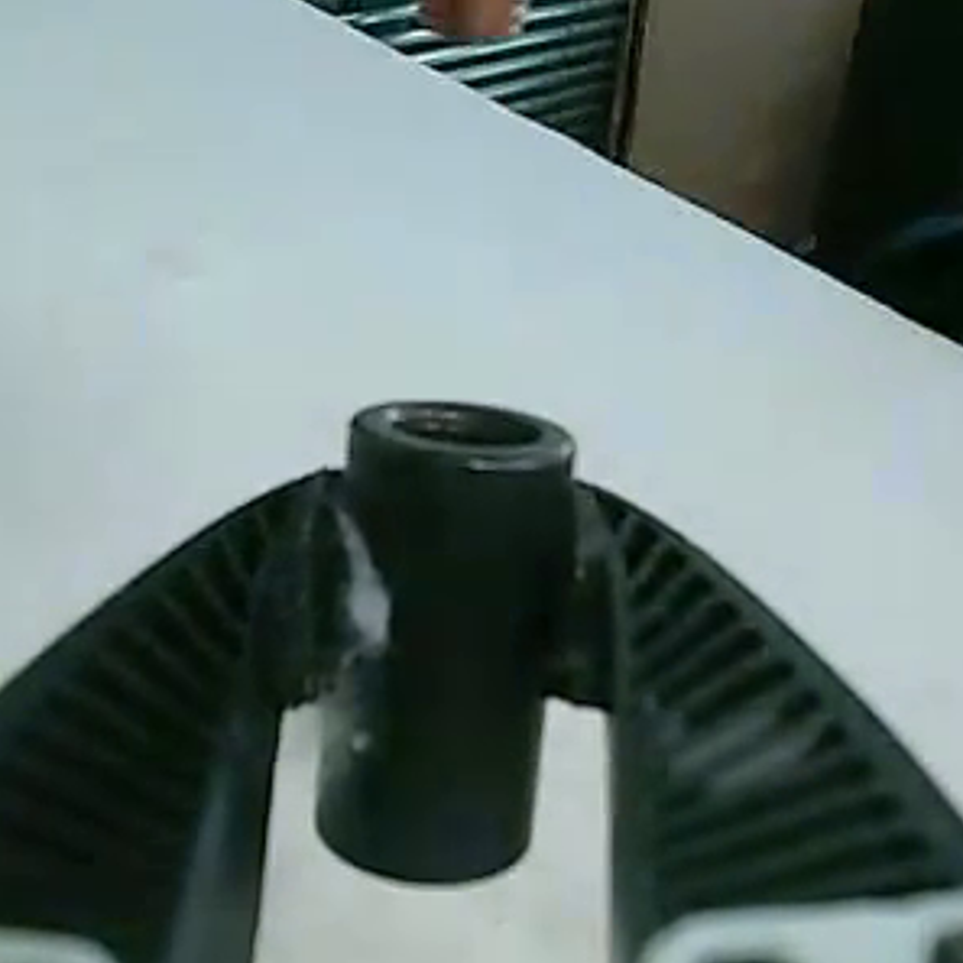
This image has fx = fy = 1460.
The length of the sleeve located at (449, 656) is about 1.6 in.
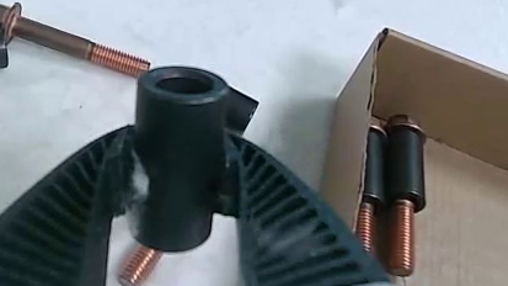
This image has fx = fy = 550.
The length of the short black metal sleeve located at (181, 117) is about 1.7 in.
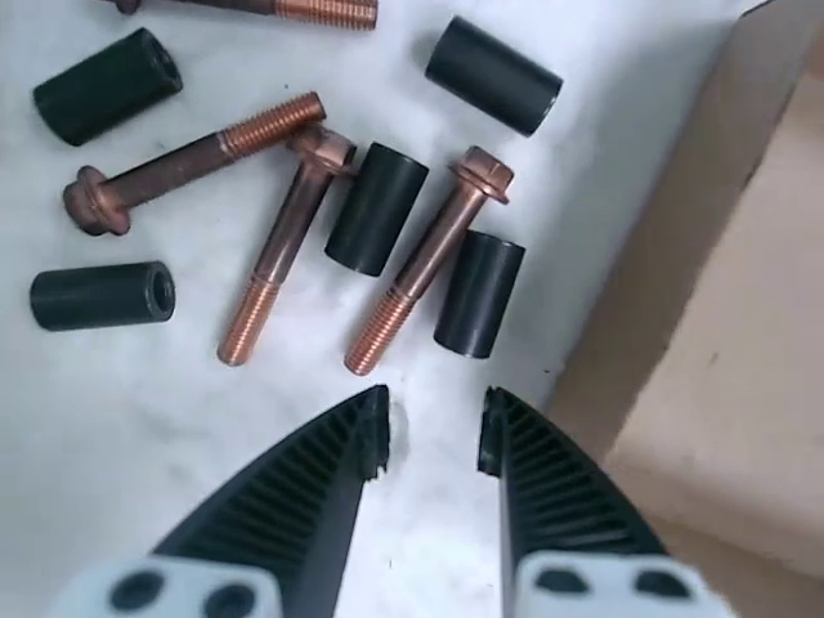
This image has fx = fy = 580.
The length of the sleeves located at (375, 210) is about 1.3 in.
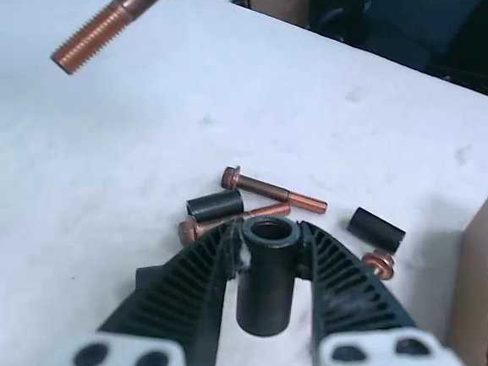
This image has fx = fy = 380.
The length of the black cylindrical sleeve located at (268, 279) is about 1.6 in.
